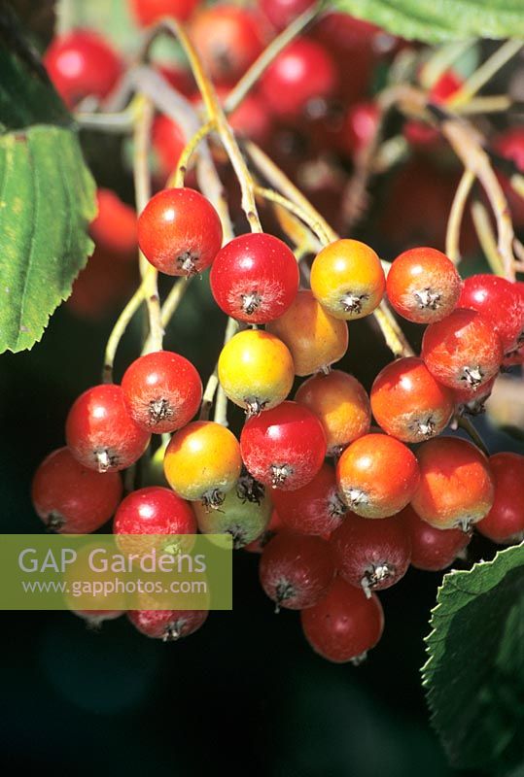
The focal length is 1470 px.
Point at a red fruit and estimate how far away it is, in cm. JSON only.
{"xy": [73, 494], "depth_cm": 18.4}
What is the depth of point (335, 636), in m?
0.191
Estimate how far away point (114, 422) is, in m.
0.177
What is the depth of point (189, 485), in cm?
17.2
